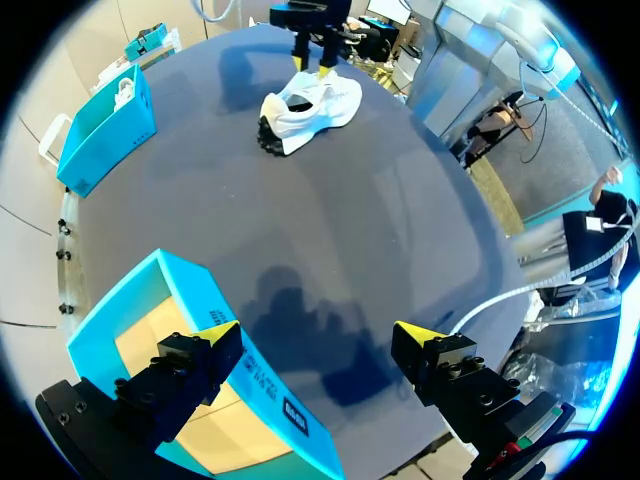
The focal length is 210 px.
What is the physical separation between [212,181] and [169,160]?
5.66 inches

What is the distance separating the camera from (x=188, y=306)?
0.585 ft

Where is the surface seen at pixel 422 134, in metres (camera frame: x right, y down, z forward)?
(0.279, -0.295, 0.460)

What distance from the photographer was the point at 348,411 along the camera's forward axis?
0.283 metres

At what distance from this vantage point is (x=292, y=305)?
32.1 cm

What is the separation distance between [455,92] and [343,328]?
0.880 metres

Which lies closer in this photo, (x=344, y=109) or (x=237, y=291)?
(x=237, y=291)

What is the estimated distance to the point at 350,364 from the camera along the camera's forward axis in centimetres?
30.7

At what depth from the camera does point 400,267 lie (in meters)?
0.359

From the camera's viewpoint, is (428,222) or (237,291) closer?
(237,291)

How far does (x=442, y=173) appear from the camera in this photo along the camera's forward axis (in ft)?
1.422

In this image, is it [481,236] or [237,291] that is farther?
[481,236]

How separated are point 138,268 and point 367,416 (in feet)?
1.382

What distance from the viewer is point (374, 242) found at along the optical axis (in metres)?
0.364

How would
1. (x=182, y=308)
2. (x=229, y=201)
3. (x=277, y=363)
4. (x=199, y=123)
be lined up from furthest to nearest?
1. (x=199, y=123)
2. (x=229, y=201)
3. (x=277, y=363)
4. (x=182, y=308)

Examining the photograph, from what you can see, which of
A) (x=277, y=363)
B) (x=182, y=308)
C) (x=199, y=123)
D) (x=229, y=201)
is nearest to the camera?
(x=182, y=308)

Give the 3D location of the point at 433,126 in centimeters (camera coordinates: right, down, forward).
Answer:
(50.8, -52.2, 72.4)

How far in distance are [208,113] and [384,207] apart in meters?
0.474

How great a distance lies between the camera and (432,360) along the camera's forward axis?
6.6 centimetres

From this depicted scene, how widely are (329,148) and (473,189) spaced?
1.302ft

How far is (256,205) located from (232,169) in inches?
3.82

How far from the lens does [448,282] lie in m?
0.365

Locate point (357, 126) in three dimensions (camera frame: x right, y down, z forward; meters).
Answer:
(0.091, -0.276, 0.432)
